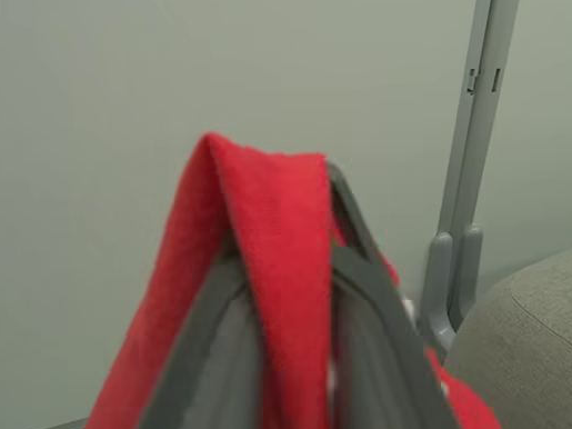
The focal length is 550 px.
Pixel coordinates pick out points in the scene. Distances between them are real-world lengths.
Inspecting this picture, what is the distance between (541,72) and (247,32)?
0.494 metres

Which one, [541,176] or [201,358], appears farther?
[541,176]

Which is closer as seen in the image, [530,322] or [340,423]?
[340,423]

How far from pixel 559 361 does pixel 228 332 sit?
501 millimetres

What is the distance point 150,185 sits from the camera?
597 mm

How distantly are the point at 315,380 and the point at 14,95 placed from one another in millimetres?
514

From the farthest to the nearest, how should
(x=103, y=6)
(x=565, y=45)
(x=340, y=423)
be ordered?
(x=565, y=45)
(x=103, y=6)
(x=340, y=423)

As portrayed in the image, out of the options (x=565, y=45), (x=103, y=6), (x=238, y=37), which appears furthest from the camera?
(x=565, y=45)

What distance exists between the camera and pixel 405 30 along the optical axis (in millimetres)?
669

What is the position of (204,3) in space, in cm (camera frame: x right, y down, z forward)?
(-8.3, -21.7, 53.7)

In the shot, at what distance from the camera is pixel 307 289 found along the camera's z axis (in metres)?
0.075

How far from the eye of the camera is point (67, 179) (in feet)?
1.813

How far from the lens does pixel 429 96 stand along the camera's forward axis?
0.731m

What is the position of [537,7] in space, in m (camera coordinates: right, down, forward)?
(0.364, -0.299, 0.751)

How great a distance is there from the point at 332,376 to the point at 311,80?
593mm

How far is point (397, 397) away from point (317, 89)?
0.607 m

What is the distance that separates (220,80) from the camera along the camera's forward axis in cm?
58.3

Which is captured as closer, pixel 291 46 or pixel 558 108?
pixel 291 46

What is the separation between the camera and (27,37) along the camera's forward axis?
0.476 meters

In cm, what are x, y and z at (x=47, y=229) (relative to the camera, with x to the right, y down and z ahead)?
(-24.8, 1.5, 56.6)

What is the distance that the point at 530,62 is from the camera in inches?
31.09

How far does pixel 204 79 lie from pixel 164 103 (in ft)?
0.166

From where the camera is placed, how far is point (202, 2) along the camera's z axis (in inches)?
21.09
